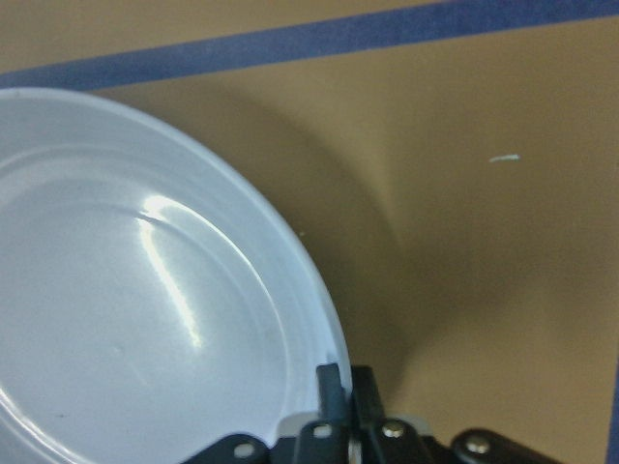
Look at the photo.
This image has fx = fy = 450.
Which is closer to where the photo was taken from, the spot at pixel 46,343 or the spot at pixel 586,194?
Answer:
the spot at pixel 586,194
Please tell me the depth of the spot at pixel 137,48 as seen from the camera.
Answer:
145 mm
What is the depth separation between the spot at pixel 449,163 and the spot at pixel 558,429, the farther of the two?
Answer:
24 mm
